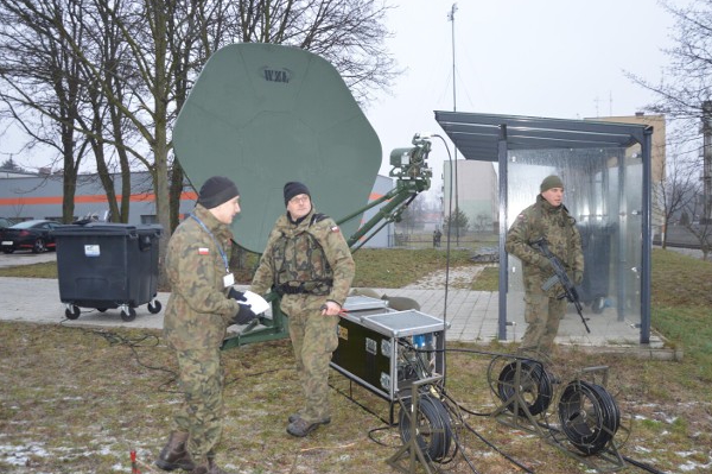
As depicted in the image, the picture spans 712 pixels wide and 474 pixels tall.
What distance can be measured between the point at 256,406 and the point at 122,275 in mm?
4205

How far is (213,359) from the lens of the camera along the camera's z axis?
10.3 feet

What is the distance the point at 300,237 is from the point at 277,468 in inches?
64.0

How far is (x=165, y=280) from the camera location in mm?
11884

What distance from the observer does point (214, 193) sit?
3.19 meters

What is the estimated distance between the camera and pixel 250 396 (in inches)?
190

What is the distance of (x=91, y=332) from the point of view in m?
7.38

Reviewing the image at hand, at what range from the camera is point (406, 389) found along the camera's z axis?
160 inches

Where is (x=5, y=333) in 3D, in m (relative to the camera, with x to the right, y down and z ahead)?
(-4.89, 1.34, 7.31)

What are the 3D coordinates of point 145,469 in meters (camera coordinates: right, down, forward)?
(-1.36, 1.51, 3.39)

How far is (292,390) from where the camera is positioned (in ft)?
16.4

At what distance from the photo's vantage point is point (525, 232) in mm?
5067

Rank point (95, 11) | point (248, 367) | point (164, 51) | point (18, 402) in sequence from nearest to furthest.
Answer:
point (18, 402) → point (248, 367) → point (164, 51) → point (95, 11)

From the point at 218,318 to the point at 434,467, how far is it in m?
1.62

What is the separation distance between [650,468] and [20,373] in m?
5.85

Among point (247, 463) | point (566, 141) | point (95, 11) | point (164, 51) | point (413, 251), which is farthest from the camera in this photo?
point (413, 251)

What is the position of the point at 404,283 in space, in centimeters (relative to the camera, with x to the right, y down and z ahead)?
(119, 115, 1293)

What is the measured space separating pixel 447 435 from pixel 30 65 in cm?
1265

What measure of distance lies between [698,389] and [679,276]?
980 cm

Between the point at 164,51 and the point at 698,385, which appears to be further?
the point at 164,51

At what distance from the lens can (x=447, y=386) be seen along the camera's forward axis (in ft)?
16.5

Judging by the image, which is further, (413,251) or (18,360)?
(413,251)

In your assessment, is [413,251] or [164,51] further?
[413,251]
